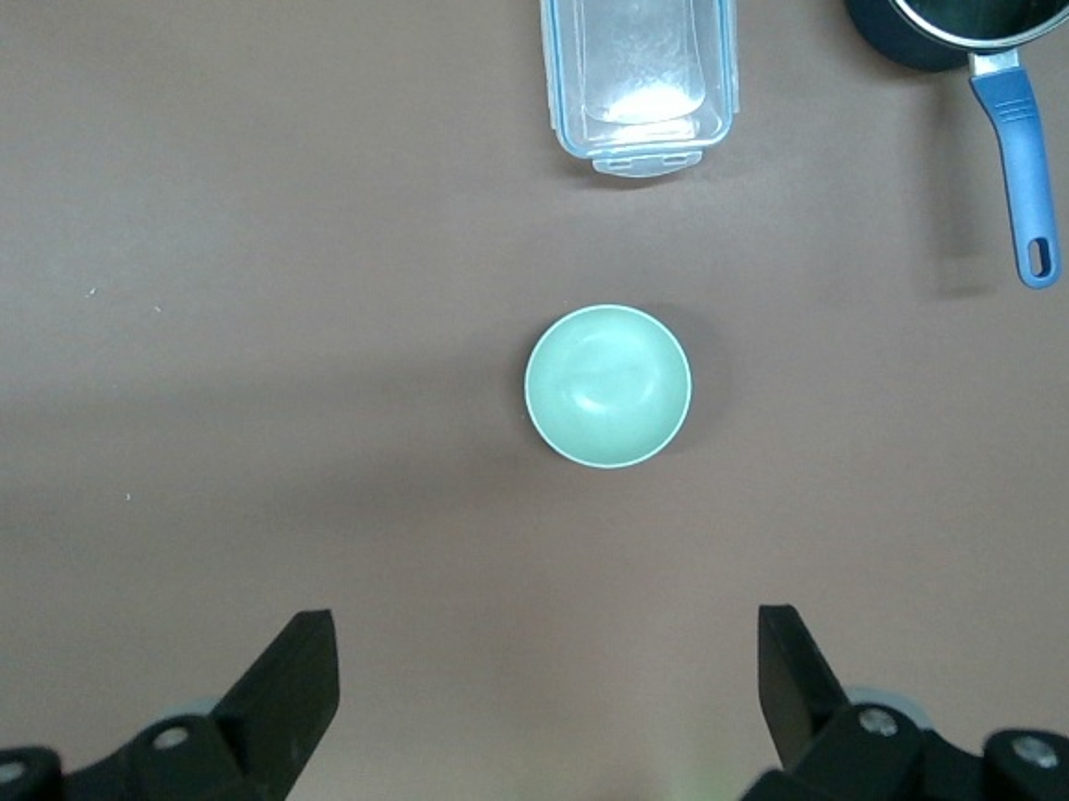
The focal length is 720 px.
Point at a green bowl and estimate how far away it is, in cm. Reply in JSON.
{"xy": [610, 386], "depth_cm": 61.4}
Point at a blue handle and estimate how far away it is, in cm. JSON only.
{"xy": [1003, 91], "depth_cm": 50.0}
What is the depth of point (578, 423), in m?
0.609
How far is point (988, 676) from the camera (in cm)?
65.3
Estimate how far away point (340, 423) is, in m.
0.633
